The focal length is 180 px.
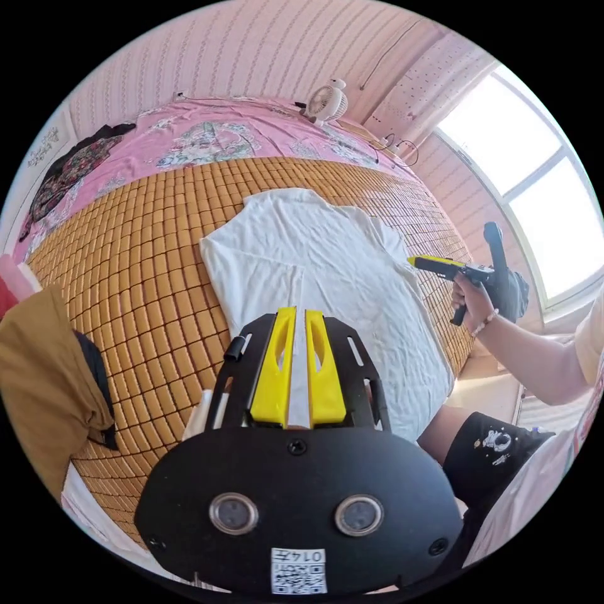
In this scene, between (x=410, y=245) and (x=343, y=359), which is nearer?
(x=343, y=359)

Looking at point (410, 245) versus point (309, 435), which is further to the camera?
point (410, 245)

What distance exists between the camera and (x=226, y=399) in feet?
0.208

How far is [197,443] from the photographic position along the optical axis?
42mm

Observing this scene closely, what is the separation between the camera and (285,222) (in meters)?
0.322

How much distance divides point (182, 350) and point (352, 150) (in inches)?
37.07

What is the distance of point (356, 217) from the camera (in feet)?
1.311

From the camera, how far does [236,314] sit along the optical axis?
0.243 metres

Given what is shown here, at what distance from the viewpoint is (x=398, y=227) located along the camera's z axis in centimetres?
47.9

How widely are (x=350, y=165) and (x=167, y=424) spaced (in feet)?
2.804

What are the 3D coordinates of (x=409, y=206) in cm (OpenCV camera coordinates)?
(42.3, -40.6, 57.6)

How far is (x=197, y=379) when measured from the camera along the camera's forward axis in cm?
19.7

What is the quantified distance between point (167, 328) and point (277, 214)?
0.914 feet

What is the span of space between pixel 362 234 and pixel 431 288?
0.268 metres

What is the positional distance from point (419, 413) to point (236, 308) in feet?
1.381

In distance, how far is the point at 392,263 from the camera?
39.3cm

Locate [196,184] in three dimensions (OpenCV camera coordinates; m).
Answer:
(-0.238, -0.269, 0.289)

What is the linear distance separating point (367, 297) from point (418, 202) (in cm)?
68.4

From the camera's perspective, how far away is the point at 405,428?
275mm

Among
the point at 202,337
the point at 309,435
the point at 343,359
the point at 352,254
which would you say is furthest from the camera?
the point at 352,254

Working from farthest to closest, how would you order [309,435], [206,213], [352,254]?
[352,254] > [206,213] > [309,435]

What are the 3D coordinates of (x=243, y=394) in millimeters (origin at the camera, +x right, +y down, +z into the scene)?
(-25, 36, 65)

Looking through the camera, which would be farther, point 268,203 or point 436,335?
point 436,335
